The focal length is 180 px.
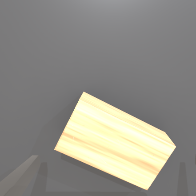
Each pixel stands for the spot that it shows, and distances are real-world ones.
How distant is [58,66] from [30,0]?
0.043m

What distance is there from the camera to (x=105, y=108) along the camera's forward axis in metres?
0.116

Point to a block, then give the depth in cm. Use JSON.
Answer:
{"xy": [115, 142], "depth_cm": 11.2}

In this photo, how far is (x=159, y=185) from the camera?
14.6 centimetres

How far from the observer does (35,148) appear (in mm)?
141

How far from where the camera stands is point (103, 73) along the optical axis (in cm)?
12.6

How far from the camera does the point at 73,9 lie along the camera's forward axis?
117 millimetres

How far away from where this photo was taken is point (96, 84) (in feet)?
0.420

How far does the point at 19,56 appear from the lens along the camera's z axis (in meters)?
0.126

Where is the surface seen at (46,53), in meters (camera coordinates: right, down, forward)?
(-0.034, -0.030, 0.124)

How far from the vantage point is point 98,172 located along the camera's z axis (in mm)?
145

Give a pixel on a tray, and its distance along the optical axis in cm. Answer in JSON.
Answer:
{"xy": [125, 60], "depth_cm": 12.3}

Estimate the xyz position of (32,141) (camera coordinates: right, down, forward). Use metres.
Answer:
(-0.049, 0.033, 0.140)
